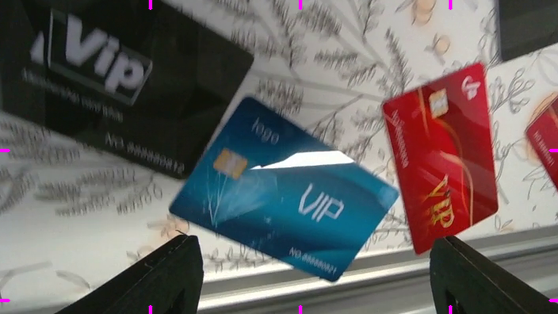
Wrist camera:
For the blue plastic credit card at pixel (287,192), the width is 5.3cm.
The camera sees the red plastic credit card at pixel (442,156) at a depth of 16.1cm.
